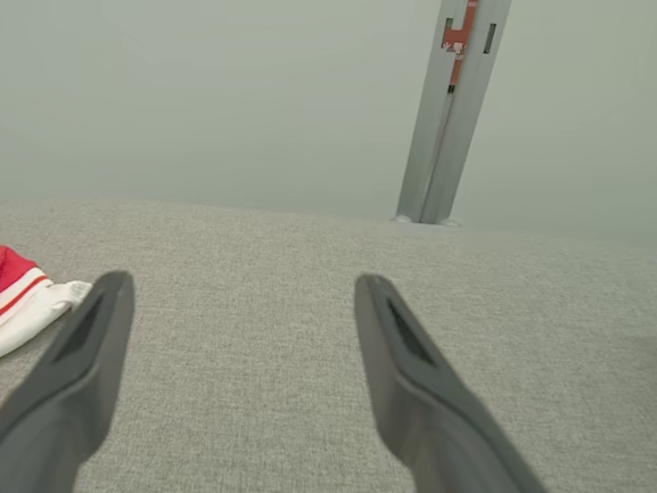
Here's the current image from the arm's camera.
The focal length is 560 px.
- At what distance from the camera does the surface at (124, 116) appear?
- about 28.1in
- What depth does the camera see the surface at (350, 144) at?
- about 30.1in
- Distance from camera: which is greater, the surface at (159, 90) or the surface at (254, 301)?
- the surface at (159, 90)
